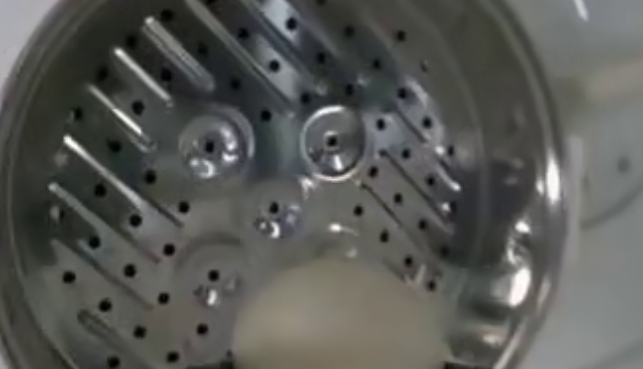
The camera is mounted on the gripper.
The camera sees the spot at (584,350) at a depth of 676mm.
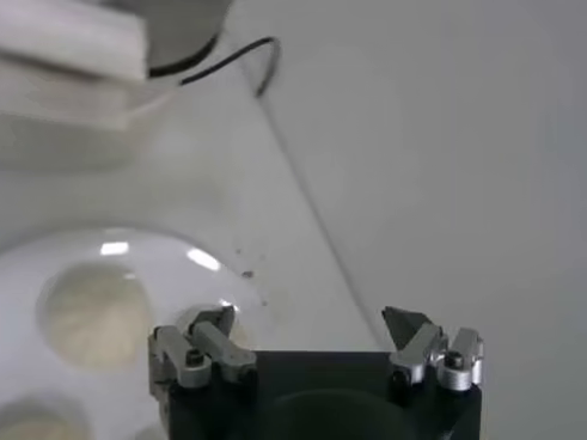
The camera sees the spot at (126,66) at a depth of 237mm.
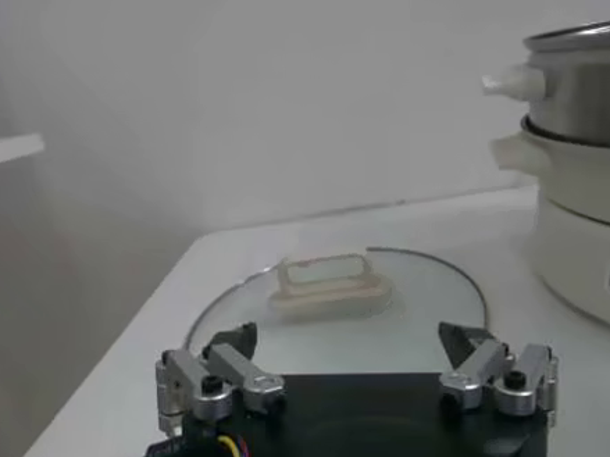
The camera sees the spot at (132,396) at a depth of 396mm.
